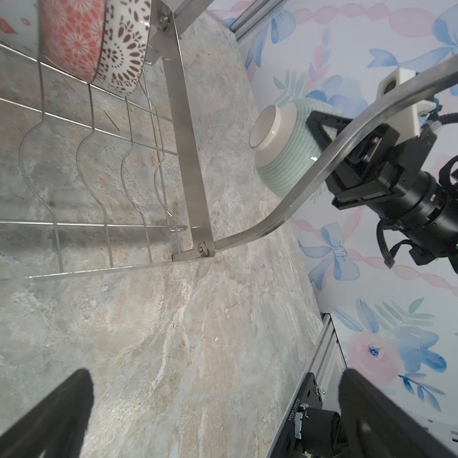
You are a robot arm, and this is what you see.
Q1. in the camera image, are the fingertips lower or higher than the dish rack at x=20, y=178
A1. Lower.

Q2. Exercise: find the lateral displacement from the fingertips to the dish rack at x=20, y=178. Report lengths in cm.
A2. 16.1 centimeters to the left.

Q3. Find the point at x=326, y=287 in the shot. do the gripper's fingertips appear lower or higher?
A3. Lower.

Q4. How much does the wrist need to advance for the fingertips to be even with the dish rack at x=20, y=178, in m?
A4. Around 0.148 meters.

